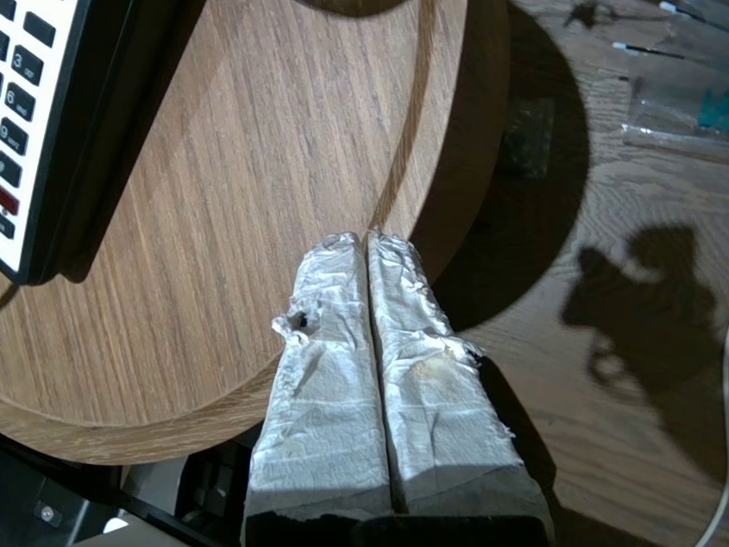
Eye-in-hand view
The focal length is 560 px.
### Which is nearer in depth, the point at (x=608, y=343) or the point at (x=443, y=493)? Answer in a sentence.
The point at (x=443, y=493) is closer.

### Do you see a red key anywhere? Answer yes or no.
Yes

